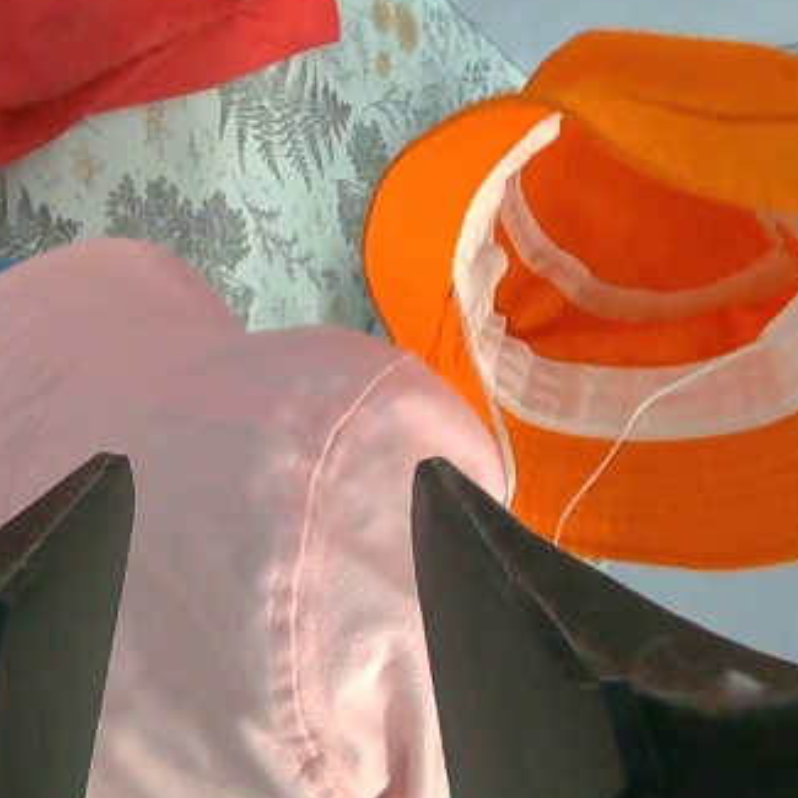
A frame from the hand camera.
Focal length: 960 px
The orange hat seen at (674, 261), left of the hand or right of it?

Right.

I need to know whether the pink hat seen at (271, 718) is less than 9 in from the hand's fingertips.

Yep.

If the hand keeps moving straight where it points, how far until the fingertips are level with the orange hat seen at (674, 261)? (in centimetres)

~17.3 cm.

